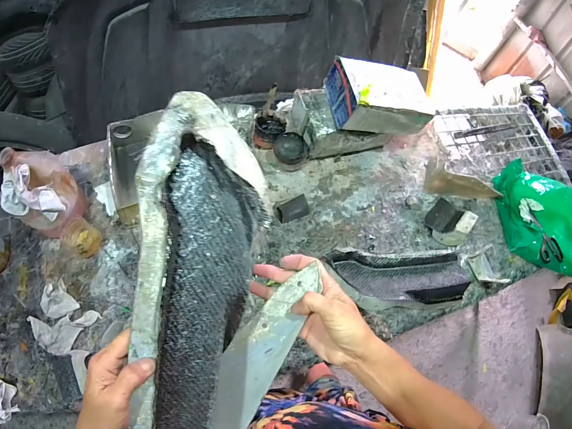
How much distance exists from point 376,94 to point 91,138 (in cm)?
134.1

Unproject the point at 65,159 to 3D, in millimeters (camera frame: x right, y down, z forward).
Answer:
(-623, -165, 773)

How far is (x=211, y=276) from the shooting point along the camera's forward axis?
0.316 meters

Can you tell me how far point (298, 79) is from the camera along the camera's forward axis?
5.183ft

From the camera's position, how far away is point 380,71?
2.431 ft

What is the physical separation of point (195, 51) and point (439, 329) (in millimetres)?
1810

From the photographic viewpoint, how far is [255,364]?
0.380 metres

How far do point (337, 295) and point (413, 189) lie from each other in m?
0.597

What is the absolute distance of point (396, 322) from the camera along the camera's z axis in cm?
70.0

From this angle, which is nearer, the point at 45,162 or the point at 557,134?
the point at 45,162

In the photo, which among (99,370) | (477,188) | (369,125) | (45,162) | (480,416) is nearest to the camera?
(99,370)

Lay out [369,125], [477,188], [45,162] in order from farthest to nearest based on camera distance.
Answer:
1. [477,188]
2. [369,125]
3. [45,162]

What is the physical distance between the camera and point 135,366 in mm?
245

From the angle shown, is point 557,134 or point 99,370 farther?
point 557,134

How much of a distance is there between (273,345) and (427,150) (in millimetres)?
786

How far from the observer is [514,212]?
2.717ft

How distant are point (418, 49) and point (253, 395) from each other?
195.5cm

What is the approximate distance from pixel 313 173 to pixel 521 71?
2.565 metres

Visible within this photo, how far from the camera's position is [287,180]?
83.2 cm

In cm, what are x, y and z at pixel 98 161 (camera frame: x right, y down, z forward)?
(-51.3, -15.4, 78.9)

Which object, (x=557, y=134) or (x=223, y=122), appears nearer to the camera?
(x=223, y=122)

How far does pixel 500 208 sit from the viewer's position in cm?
86.1

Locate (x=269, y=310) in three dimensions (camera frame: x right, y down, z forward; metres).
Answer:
(-0.020, 0.114, 0.381)
